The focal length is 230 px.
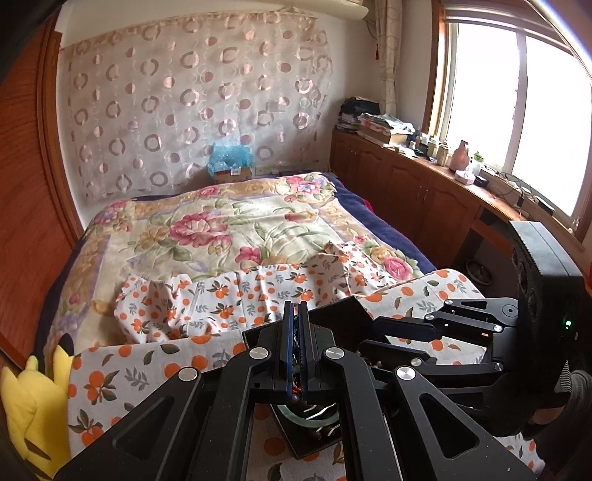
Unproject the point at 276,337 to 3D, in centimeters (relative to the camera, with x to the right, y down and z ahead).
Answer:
(-0.8, 3.8, 9.6)

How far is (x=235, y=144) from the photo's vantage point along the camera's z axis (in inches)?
67.72

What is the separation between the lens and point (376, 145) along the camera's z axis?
1.530 meters

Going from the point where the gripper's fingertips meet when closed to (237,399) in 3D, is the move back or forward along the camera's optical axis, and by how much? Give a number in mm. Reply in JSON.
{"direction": "back", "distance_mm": 74}

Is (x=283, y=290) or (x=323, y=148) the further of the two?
(x=323, y=148)

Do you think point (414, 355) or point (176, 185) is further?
point (176, 185)

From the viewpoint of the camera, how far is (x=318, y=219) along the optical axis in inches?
40.55

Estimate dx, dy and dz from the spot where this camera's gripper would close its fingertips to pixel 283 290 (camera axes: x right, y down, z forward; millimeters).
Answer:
(-36, 79, 534)

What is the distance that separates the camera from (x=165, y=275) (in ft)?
2.227

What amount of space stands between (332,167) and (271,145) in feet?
2.160

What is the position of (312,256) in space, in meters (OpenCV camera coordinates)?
(0.058, 0.015, 0.809)

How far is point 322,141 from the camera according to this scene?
1952mm

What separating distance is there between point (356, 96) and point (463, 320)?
7.023 ft

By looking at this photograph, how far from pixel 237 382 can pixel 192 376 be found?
17 mm

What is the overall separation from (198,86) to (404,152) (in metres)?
1.608

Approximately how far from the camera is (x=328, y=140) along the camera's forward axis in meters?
1.971

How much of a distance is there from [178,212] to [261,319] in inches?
28.97

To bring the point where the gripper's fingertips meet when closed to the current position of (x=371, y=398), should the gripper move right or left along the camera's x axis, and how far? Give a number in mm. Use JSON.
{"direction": "right", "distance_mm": 23}

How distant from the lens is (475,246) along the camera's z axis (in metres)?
1.199

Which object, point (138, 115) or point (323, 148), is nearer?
point (138, 115)

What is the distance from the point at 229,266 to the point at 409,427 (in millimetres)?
739

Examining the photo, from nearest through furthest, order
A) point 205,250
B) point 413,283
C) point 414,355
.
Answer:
point 414,355, point 413,283, point 205,250

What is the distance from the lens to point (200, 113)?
142.5 centimetres

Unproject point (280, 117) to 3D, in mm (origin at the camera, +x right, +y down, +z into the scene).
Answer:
(-130, -1136, 1682)

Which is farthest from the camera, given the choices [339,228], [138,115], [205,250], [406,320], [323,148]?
[323,148]

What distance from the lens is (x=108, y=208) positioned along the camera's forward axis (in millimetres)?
910

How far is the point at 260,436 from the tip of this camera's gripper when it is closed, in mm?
153
